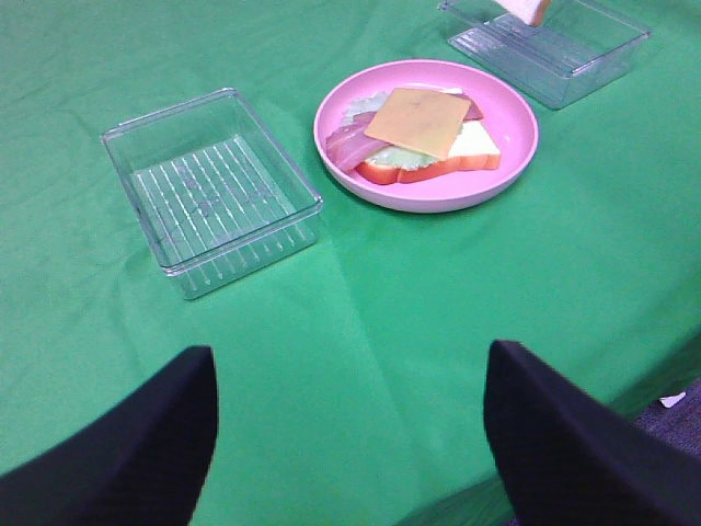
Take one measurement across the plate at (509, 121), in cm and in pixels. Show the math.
Real size ≈ 20.8 cm
Edge pixels: (314, 135), (538, 135)
Size in pixels = 538 − 314 = 224 px
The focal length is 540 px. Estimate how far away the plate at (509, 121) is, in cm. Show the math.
Distance from the camera = focal length × real size / size in pixels = 540 × 20.8 / 224 = 50.1 cm
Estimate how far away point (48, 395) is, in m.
0.381
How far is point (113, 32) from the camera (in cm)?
70.6
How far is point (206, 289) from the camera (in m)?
0.431
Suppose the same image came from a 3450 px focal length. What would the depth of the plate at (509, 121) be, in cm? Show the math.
Distance from the camera = focal length × real size / size in pixels = 3450 × 20.8 / 224 = 320.4 cm
